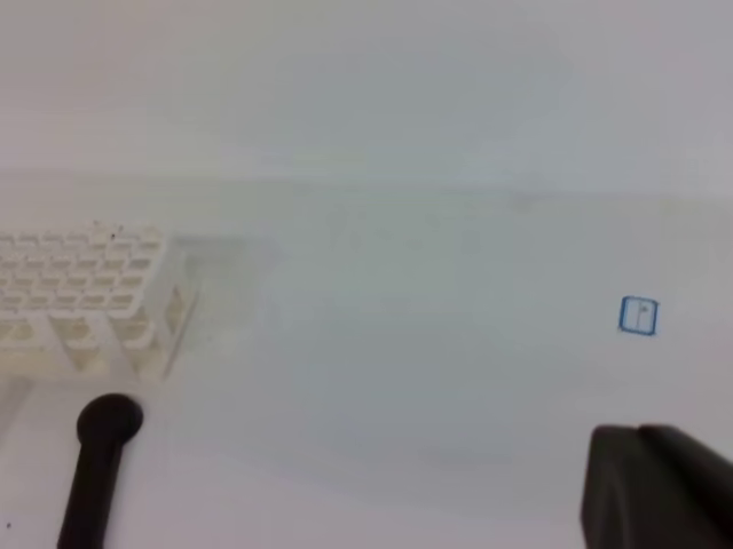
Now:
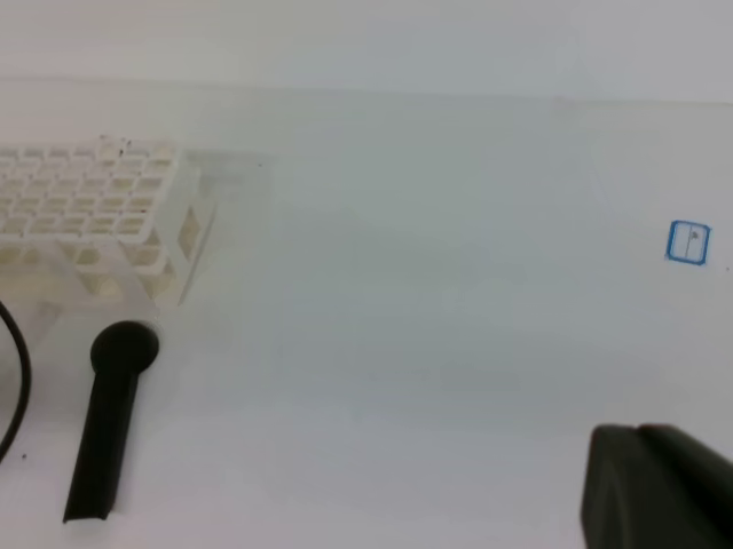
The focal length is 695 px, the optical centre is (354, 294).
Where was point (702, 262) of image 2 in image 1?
[652, 333]
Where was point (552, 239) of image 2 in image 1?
[514, 314]
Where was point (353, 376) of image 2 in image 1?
[330, 443]
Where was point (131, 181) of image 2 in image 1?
[121, 262]
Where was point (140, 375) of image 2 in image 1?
[124, 445]
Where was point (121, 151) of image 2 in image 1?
[113, 235]
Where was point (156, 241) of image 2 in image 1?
[143, 317]
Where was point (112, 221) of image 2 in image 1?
[103, 298]
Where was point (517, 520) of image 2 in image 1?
out of view
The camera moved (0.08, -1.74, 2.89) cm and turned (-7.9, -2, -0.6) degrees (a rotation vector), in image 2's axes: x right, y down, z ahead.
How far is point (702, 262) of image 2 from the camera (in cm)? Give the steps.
Same point in image 1: (652, 333)
Lens distortion: small
Without the rotation = (652, 333) rotated by (7.9, 2, 0.6) degrees = (682, 240)
Shift in y = 240 - 262 = -22 px
Pixels from centre = 240 - 294 = -54 px
Depth = (focal length * move down - pixels from centre * move ahead) / shift = (695 * (-1.74) - (-54) * 2.89) / (-22) = (-1209.3 - (-156.06)) / (-22) = -1053.24 / (-22) = 47.9 cm
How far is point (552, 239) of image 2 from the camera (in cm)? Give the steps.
Same point in image 1: (514, 314)
Lens distortion: small
Without the rotation = (514, 314) rotated by (7.9, 2, 0.6) degrees = (541, 219)
Shift in y = 219 - 239 = -20 px
Pixels from centre = 219 - 294 = -75 px
Depth = (focal length * move down - pixels from centre * move ahead) / shift = (695 * (-1.74) - (-75) * 2.89) / (-20) = (-1209.3 - (-216.75)) / (-20) = -992.55 / (-20) = 49.6 cm
